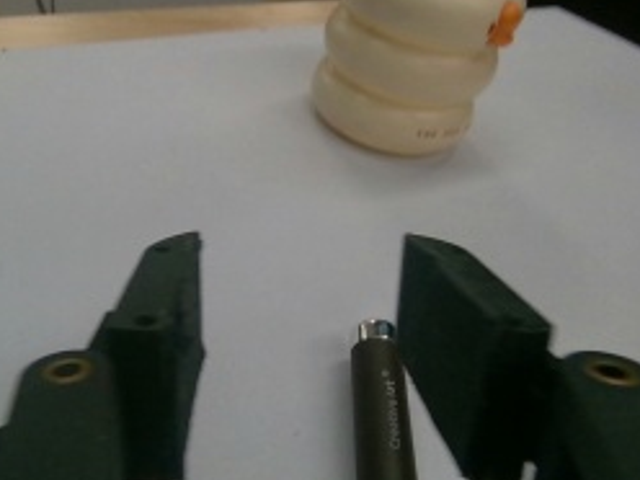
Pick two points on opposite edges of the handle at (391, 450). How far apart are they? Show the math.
Physical size ≈ 1.7 cm
Opposite edges: (357, 452), (411, 449)
Size in the image = sqrt((411 - 357)^2 + (452 - 449)^2) = 54 px
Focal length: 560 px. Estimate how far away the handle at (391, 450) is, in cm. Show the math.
Distance from the camera = focal length * physical size / size in the image = 560 * 1.7 / 54 = 17.6 cm
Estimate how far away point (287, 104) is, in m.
0.372
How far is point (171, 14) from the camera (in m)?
0.499
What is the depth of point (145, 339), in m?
0.078
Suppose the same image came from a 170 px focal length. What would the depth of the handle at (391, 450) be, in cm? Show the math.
Distance from the camera = focal length * physical size / size in the image = 170 * 1.7 / 54 = 5.4 cm
